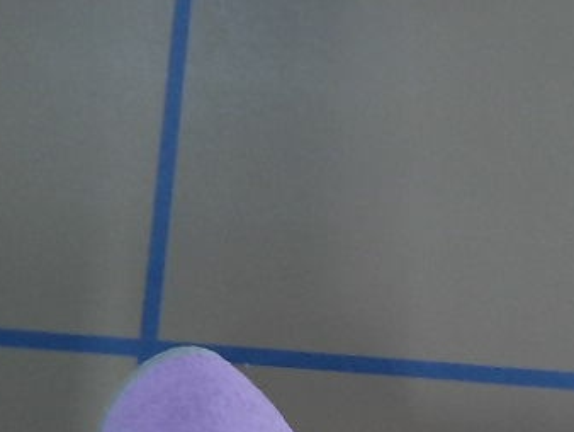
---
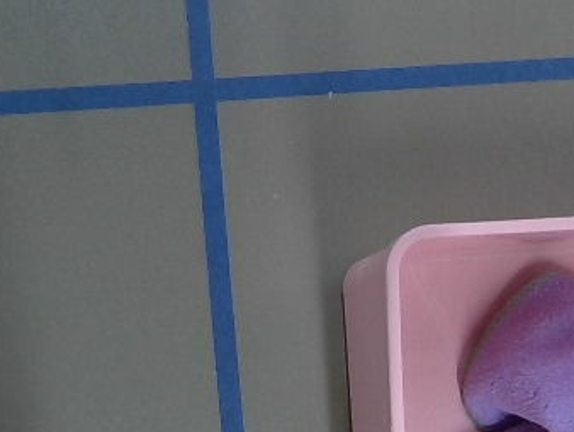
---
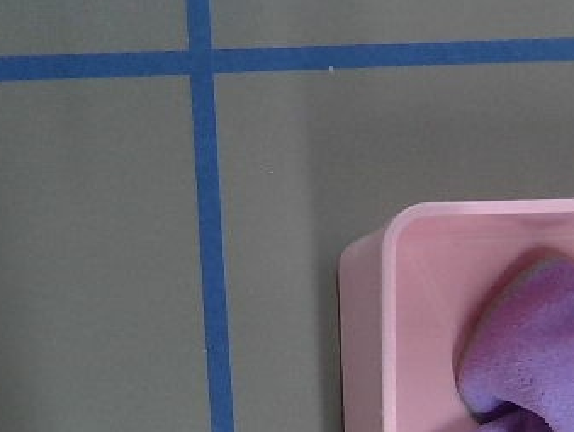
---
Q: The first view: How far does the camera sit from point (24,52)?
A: ~45.9cm
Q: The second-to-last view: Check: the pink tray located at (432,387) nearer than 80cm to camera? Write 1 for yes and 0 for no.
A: 1
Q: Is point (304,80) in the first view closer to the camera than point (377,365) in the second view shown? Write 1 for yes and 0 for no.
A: 0
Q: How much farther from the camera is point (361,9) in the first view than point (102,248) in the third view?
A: 15.7cm
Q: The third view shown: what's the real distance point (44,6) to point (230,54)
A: ~8.0cm
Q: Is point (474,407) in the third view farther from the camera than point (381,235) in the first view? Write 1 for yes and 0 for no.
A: 0
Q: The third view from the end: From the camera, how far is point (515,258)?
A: ~46.8cm
